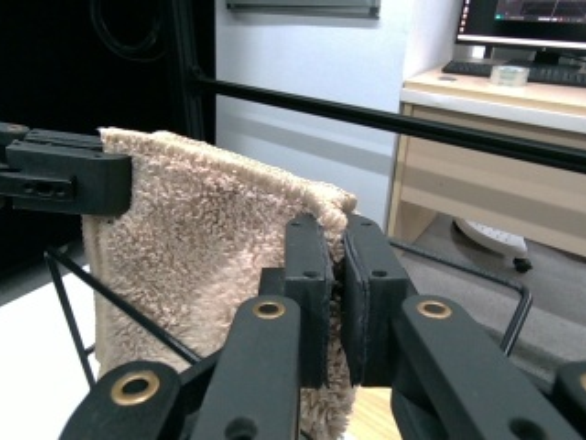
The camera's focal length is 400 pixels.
Which is nearer in depth, point (63,66) or point (65,411)? Reply in plain English.
Answer:
Point (65,411), it seems.
Depth ordering question: point (376,286) in front of point (156,125) relative to the camera? Answer yes or no.
Answer:
Yes.
Which is farther out, point (541,21) or point (242,54)? Reply in plain English.
Answer:
Point (242,54).
Point (376,286) and point (242,54): distance? Round it. Reply in plain English.
Answer:
My estimate is 1.6 meters.
Using depth, how far is point (541,21) from point (427,288)? Round it. Reply in plain English.
Answer:
Somewhere around 1.0 meters.
How far do you reckon point (63,66) is from point (65,411)? Round it. Reply in plain English.
Answer:
1.2 meters
From this vantage point, how far off is point (427,288)? Round it. Reply in plain English.
Answer:
1.5 meters.
